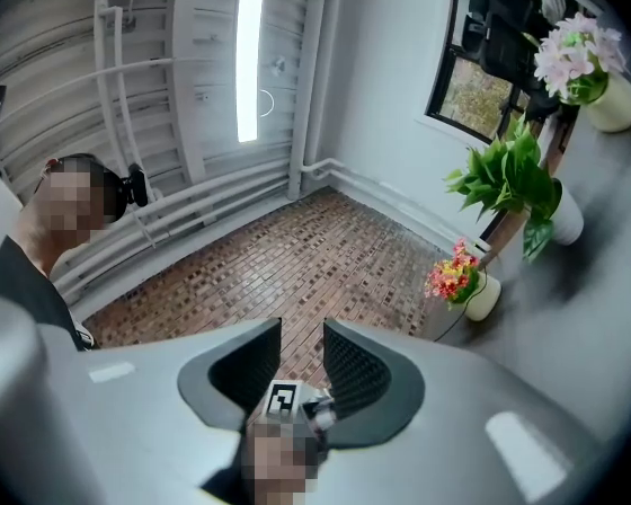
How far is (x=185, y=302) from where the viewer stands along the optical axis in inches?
44.39

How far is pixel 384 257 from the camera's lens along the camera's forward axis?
1.851m

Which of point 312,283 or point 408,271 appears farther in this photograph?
point 408,271

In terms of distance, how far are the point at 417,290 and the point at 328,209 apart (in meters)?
1.481

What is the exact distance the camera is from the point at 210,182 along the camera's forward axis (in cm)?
133.7

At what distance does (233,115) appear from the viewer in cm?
140.9

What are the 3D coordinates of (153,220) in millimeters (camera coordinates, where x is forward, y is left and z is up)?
(1129, 1440, 257)

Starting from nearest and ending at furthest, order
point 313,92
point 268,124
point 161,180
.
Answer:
point 161,180 < point 313,92 < point 268,124

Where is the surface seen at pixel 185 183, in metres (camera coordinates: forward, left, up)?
(1.479, 1.435, 0.744)

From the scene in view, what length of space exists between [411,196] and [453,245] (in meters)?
0.906

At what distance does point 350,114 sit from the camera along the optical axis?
73.36 inches

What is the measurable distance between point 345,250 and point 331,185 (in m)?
1.446

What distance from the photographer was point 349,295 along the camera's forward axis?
57.59 inches

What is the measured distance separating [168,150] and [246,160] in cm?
97.7

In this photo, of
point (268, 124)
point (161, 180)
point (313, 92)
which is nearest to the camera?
point (161, 180)

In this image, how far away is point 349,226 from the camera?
2123 mm

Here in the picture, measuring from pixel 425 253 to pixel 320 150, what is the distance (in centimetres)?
215.3

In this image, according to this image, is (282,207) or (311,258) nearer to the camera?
(311,258)

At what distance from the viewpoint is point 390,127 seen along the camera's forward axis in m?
1.694

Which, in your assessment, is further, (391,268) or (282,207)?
(282,207)

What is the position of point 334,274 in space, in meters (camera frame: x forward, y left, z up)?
(1.588, -0.174, -0.206)

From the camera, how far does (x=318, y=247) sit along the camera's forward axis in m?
1.785

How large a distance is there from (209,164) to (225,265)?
118.9 cm
